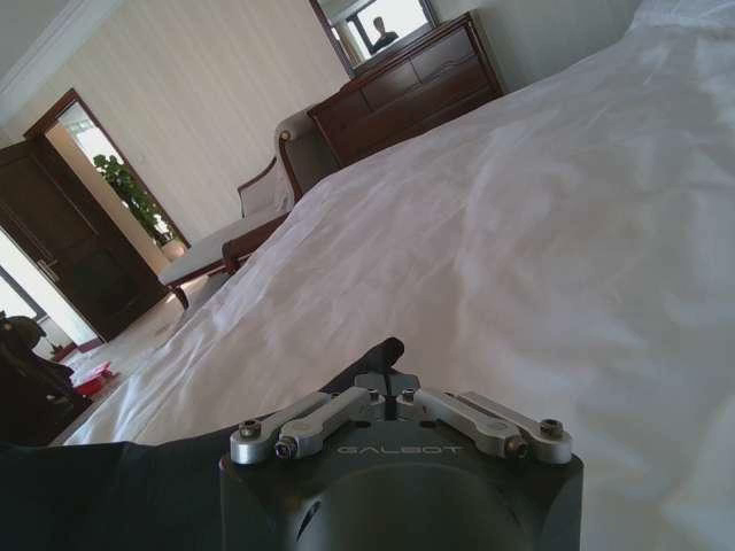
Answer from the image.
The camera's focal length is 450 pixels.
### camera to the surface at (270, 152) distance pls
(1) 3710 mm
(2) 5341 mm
(1)

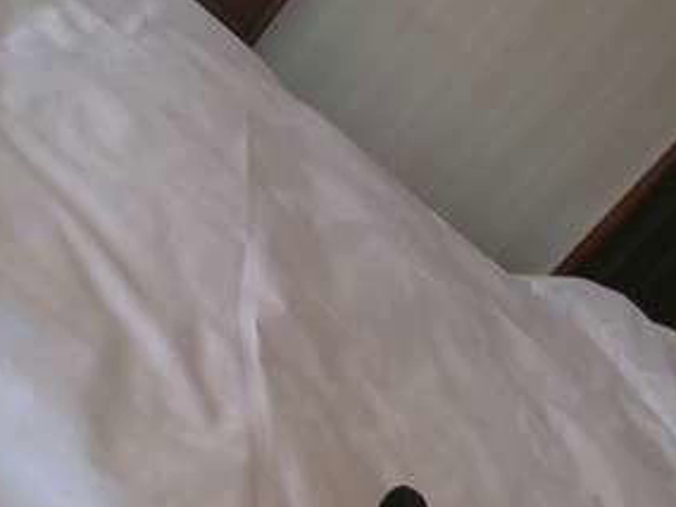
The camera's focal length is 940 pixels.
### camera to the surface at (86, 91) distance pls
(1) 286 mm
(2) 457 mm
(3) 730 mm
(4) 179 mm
(3)

